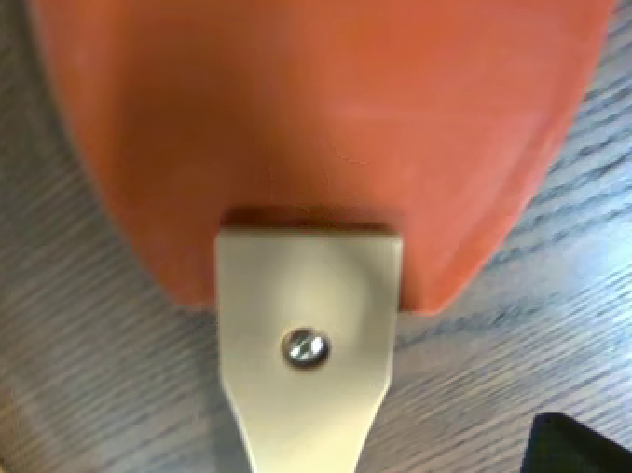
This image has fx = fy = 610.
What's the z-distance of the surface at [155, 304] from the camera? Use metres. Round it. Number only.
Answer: 0.13
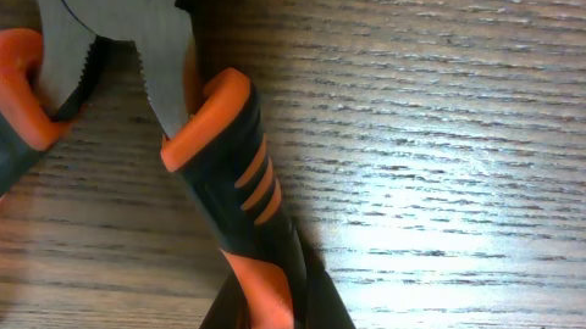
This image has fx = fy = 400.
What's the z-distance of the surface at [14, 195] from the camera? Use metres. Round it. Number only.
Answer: 0.08
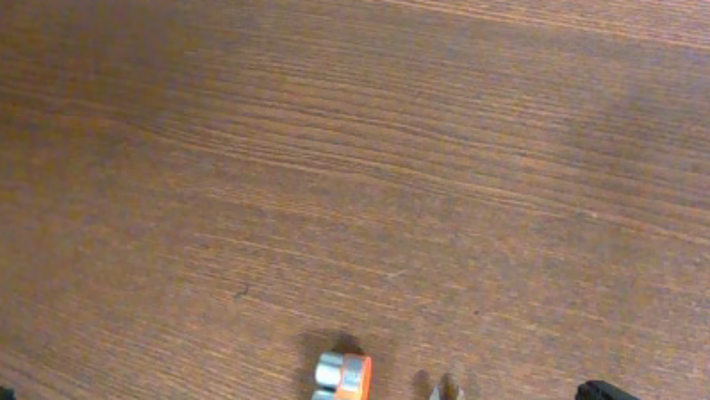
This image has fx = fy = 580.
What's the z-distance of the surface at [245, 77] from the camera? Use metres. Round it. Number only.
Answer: 0.33
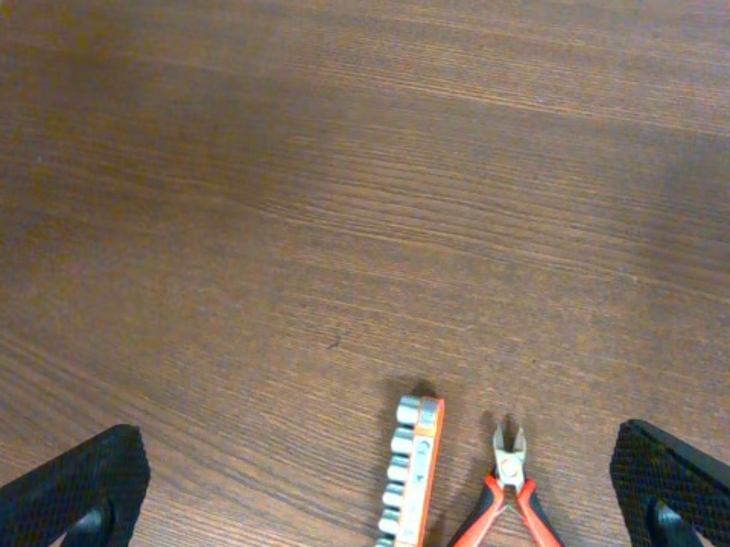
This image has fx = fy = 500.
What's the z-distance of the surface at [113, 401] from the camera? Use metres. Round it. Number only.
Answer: 0.31
